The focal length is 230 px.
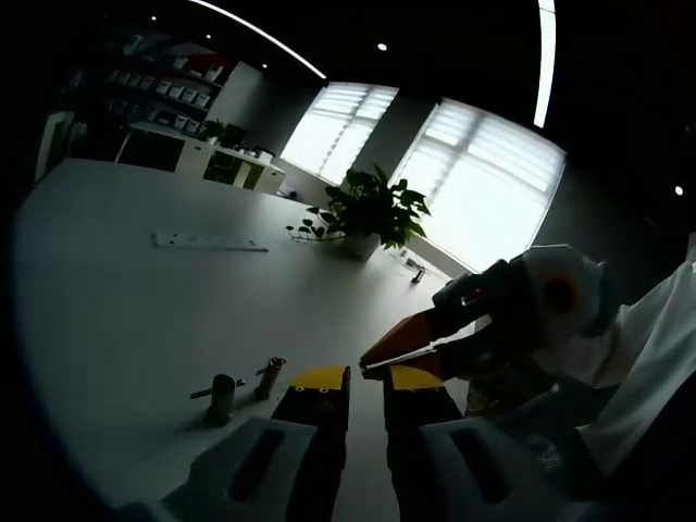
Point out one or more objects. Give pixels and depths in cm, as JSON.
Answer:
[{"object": "potted plant", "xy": [364, 208], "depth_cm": 82.5}]

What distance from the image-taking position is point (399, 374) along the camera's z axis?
0.100m

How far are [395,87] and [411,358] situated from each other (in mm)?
3735

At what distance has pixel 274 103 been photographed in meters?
4.183

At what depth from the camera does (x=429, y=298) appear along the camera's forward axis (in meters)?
0.949

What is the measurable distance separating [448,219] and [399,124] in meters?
1.447

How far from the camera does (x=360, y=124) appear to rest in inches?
118.49

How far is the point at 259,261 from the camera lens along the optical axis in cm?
47.9

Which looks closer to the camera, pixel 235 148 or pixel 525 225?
pixel 525 225

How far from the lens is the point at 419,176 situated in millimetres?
2547

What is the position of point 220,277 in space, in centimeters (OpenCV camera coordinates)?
(-25.2, 2.0, 34.9)

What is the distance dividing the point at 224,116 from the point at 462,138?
474.6 centimetres

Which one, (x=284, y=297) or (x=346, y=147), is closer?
(x=284, y=297)

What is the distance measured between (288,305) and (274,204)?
745 mm

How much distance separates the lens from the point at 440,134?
2402mm

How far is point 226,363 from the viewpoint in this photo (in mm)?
220

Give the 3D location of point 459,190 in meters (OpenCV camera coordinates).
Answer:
(1.062, -0.838, 2.315)

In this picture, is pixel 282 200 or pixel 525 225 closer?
pixel 282 200
